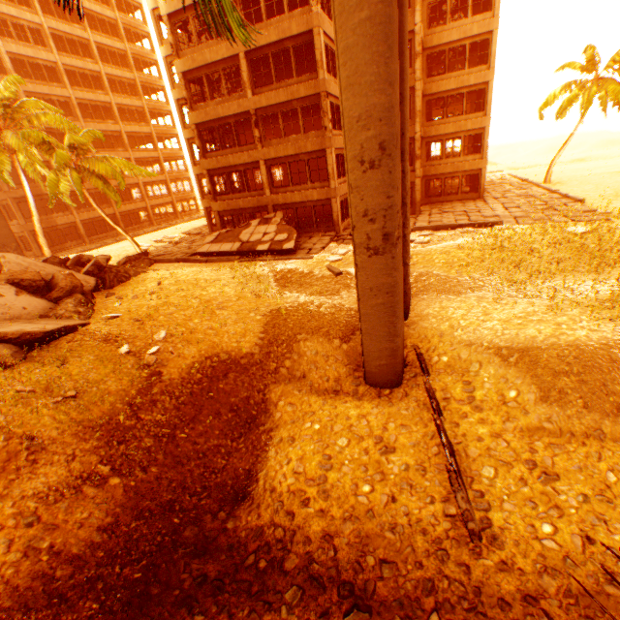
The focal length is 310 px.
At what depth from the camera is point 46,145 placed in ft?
55.5

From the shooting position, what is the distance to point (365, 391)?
9984 millimetres

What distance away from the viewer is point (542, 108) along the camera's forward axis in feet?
93.5

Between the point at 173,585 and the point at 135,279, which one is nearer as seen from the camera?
the point at 173,585

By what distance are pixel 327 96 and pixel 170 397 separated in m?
19.3

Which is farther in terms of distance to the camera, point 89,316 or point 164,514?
point 89,316

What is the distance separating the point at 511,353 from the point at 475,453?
3.47 meters

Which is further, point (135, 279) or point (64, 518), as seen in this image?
point (135, 279)

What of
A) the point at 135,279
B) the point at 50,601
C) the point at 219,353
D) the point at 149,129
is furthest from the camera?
the point at 149,129

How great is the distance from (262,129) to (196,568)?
2267cm

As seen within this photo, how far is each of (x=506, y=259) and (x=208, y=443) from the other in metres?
14.6

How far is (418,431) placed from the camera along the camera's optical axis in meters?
8.20

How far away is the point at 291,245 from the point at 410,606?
55.4 feet

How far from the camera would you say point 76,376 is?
8070mm

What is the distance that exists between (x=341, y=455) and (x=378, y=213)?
6.02 meters

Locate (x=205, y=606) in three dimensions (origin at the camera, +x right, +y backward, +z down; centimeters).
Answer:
(-179, -533, 510)

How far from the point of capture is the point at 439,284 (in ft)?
43.9

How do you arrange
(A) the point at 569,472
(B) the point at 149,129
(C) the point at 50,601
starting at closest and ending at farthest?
(C) the point at 50,601 → (A) the point at 569,472 → (B) the point at 149,129

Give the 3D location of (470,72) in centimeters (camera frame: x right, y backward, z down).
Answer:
(1214, -2347, -1800)

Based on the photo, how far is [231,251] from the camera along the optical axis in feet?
67.4

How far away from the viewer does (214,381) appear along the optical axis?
31.6 ft

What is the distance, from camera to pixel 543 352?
860 cm

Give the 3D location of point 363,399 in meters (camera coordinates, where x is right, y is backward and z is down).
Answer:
(1.68, -9.67, 2.80)
